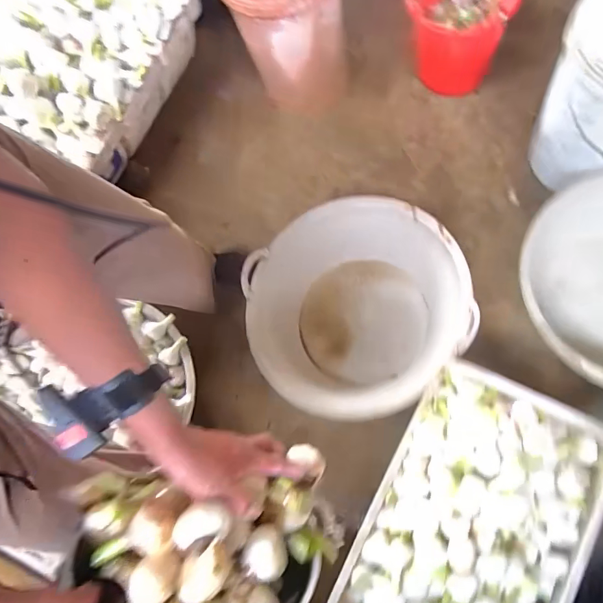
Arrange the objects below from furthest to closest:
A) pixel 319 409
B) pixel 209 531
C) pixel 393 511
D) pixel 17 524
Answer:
pixel 319 409 → pixel 393 511 → pixel 17 524 → pixel 209 531

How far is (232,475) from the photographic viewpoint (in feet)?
1.354

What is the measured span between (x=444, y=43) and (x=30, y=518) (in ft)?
4.380

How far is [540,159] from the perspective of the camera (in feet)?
3.344

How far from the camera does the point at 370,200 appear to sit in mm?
1019

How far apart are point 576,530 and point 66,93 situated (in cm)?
148.8

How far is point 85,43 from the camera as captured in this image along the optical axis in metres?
1.231

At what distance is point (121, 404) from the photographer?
0.384 m

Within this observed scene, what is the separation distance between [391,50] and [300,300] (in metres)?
0.885

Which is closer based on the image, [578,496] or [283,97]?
[578,496]

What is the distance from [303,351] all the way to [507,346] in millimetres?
552

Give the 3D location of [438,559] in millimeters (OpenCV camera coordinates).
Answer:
(230, 433, 592)

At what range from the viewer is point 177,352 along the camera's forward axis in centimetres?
101.5

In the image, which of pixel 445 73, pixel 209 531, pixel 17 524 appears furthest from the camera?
pixel 445 73

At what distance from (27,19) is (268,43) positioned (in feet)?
1.963

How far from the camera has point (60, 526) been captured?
1.826ft

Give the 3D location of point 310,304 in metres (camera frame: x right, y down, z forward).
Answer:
(0.036, 0.018, 1.075)

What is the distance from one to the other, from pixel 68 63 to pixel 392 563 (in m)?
1.393

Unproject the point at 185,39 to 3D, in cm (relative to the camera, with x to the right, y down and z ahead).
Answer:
(-29.7, -70.5, 128.6)

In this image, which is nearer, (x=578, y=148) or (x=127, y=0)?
(x=578, y=148)

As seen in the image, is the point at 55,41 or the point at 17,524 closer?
the point at 17,524

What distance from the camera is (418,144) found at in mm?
1236

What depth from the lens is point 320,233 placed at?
1.050m
